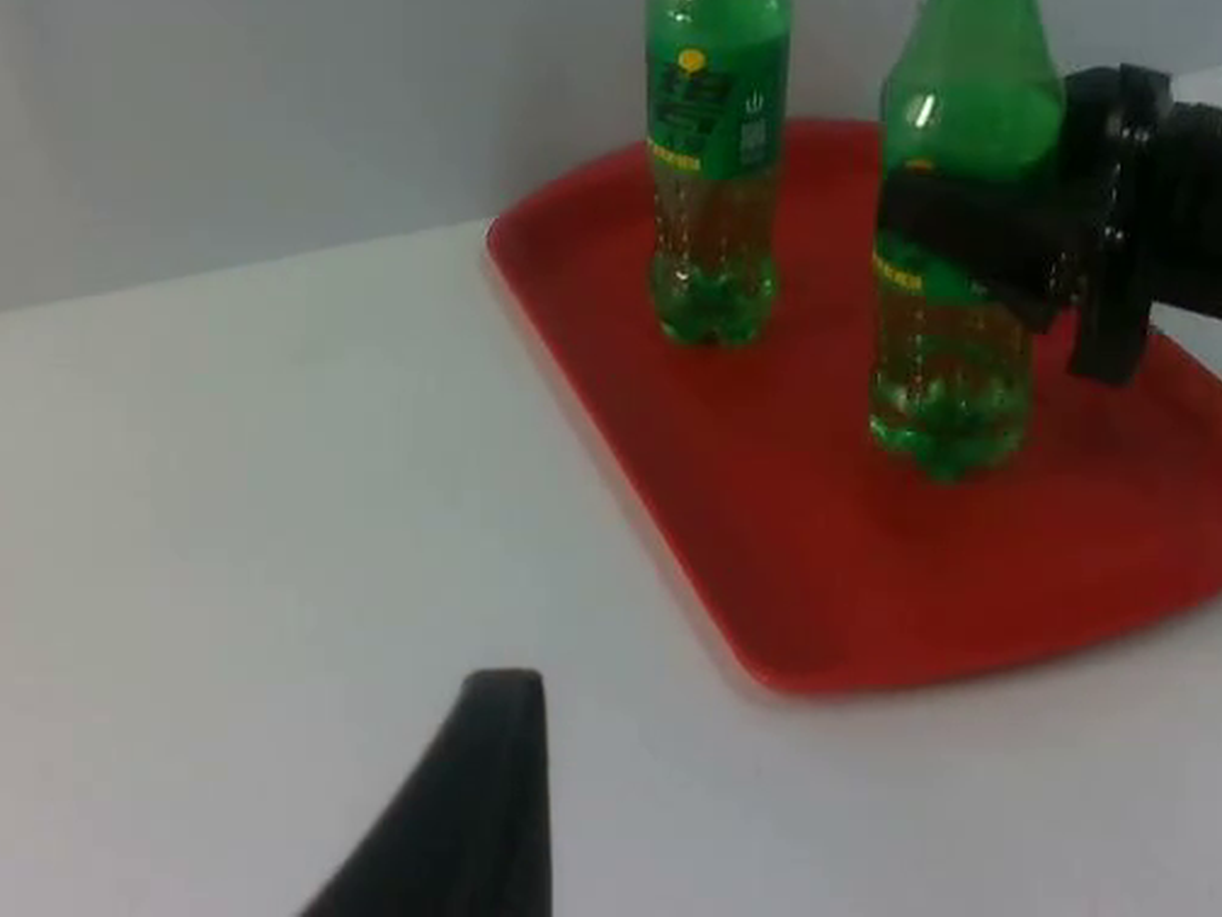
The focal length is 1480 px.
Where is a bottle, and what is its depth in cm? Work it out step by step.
Location: (718, 6)
Edges: (648, 72), (786, 72)
Apparent size = 786 - 648 = 138 px
Actual size ~ 5.6 cm
Distance from the camera = focal length * actual size / apparent size = 1480 * 5.6 / 138 = 60.1 cm
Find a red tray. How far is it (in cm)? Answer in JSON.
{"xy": [844, 571], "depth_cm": 56.8}
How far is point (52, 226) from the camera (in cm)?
70.3
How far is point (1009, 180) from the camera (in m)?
0.519
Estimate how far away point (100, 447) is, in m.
0.645
